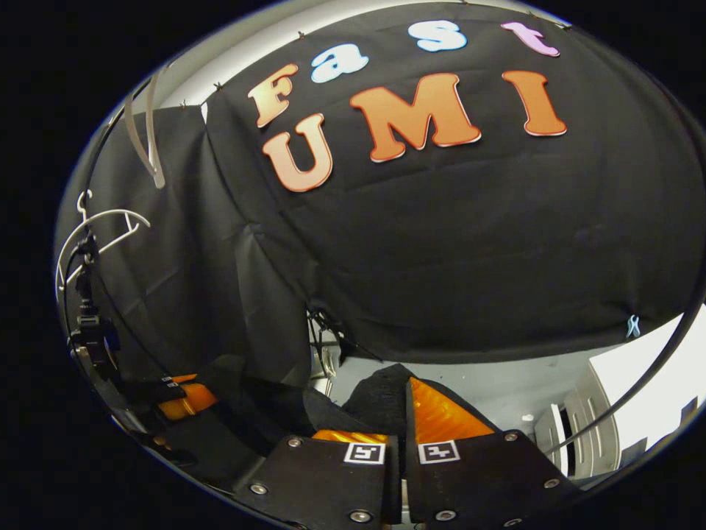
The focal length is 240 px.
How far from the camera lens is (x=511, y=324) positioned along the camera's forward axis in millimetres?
882

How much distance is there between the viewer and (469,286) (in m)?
0.877

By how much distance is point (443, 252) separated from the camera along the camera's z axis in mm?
846

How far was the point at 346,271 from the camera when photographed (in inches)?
43.23

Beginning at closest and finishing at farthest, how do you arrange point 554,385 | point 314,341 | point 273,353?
point 554,385, point 273,353, point 314,341

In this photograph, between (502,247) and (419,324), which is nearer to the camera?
(502,247)

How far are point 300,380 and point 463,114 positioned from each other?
5.645 feet

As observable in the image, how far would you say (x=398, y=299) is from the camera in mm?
1066

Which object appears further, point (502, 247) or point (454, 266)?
point (454, 266)

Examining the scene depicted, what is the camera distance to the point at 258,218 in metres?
1.126

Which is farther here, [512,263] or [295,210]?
[295,210]

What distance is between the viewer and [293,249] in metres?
1.171

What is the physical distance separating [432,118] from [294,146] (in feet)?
1.849

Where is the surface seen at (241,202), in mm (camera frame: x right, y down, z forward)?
(-595, -366, 1095)

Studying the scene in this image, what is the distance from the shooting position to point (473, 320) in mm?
957

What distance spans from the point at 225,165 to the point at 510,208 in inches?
53.07

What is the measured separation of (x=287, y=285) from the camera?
1299 mm

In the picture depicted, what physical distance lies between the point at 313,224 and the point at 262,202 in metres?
0.332

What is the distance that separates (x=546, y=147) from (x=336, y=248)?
0.956 metres

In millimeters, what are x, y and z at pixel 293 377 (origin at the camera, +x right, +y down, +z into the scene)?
(-409, 783, 1296)

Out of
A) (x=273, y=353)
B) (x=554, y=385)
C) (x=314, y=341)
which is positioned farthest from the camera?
(x=314, y=341)

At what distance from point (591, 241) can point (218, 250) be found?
1.667 m

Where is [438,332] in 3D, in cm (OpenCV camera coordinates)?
(42.3, 38.9, 108.3)
